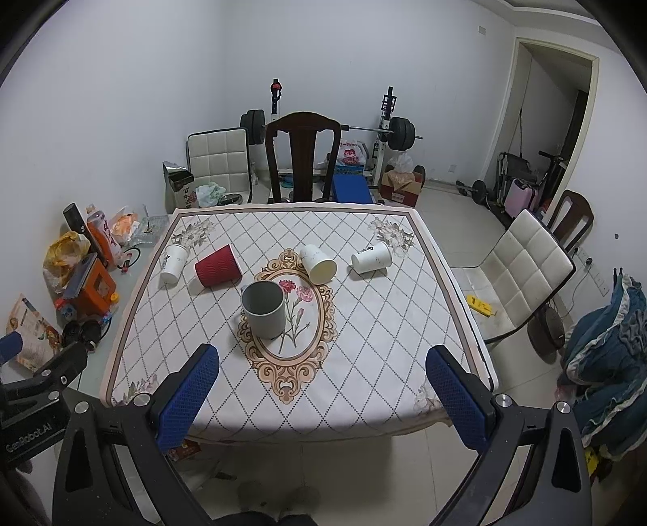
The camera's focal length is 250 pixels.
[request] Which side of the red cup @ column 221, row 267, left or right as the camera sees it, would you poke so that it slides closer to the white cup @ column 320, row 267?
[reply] left
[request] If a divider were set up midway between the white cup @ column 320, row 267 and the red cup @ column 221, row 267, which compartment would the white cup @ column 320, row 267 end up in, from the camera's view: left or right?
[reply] right
